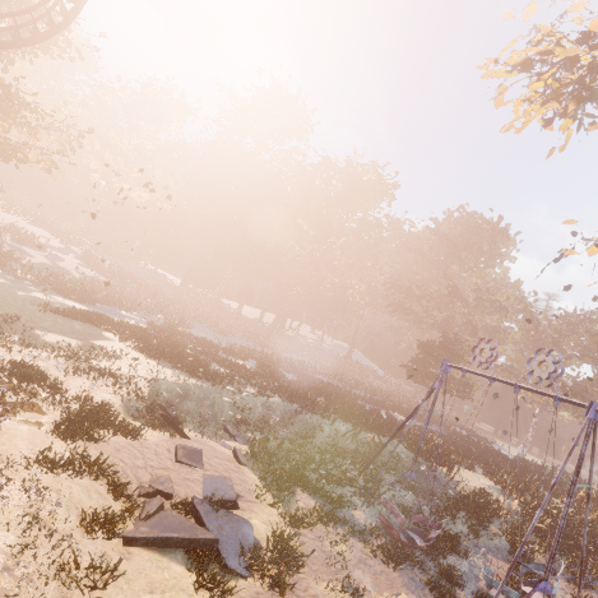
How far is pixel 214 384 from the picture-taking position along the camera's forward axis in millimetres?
20842

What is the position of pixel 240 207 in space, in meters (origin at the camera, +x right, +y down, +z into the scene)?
(-9.17, -14.37, 62.39)

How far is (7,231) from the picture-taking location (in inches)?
1542

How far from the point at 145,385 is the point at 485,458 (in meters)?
24.9

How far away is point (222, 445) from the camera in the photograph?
16.2 m

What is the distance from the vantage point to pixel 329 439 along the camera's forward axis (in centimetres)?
2098

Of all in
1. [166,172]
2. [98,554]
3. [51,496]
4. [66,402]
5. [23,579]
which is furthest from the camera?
[166,172]

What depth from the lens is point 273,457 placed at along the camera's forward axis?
16567mm

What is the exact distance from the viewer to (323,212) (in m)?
76.0

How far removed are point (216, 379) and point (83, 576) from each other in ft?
52.5

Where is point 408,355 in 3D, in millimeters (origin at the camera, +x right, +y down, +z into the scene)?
(16493, 8319, 62818)

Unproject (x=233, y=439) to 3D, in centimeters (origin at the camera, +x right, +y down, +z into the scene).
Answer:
(-277, 586, 1738)

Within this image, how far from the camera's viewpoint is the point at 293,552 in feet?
33.6

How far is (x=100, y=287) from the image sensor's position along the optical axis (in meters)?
42.4

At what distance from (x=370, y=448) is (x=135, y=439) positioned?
45.4ft

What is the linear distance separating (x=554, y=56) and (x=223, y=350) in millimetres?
30798

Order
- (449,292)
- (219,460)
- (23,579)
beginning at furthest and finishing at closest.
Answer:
1. (449,292)
2. (219,460)
3. (23,579)

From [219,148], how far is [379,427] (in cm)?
4863

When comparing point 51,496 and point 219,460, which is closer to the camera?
point 51,496

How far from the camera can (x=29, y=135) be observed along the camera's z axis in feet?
91.3

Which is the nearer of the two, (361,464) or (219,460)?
(219,460)

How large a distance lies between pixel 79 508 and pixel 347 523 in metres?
8.36

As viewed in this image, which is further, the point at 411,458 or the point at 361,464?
the point at 411,458
